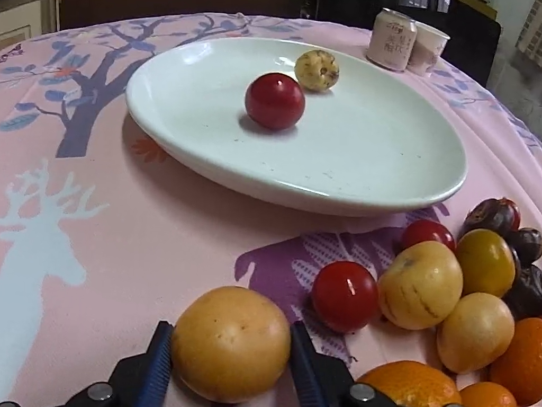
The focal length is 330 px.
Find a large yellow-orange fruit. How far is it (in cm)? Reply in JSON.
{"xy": [231, 344], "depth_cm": 10.1}
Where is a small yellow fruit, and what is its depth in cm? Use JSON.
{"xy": [318, 70], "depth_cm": 24.7}
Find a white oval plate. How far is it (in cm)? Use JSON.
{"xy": [367, 167], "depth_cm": 20.4}
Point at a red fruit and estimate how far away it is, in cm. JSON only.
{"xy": [274, 100], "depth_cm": 19.6}
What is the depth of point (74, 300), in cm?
13.6
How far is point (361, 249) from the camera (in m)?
0.169
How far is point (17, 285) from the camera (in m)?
0.135
